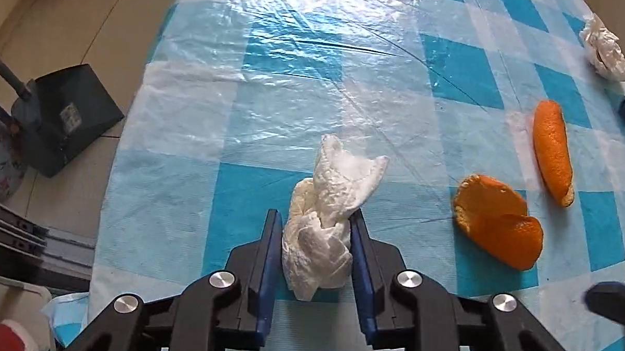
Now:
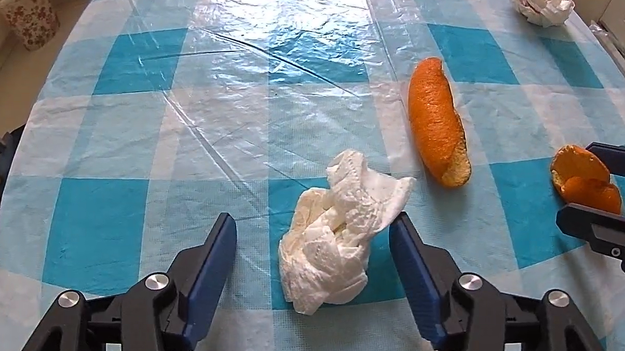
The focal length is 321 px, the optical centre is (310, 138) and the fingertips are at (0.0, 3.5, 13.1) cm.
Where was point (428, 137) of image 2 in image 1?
[556, 167]
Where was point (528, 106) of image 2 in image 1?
[598, 149]
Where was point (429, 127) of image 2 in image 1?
[557, 159]
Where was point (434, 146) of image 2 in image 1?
[560, 175]
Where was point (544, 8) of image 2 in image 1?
[614, 66]
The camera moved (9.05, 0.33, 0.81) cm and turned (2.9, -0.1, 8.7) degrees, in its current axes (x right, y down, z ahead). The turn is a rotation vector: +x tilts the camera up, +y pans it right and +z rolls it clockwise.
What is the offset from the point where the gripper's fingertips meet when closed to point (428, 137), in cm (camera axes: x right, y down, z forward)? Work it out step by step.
In image 1: (556, 167)
Lens distortion: too large to triangulate
Depth by eye: about 13.7 cm
Right of the camera: about 5.3 cm
Down from the camera: about 0.0 cm
From the fingertips = (right, down, depth) - fingertips = (5.3, 0.0, 13.7) - (0.0, 3.5, 13.1) = (5.3, -3.5, 0.6) cm
Between the fingers? no
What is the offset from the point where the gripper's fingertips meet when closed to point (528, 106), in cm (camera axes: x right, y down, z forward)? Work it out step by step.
In image 1: (598, 149)
Lens distortion: too large to triangulate
Depth by eye: about 17.0 cm
Right of the camera: about 13.9 cm
Down from the camera: about -2.0 cm
From the fingertips = (right, down, depth) - fingertips = (13.9, -2.0, 17.0) - (0.0, 3.5, 13.1) = (13.9, -5.5, 3.9) cm
Between the fingers? no
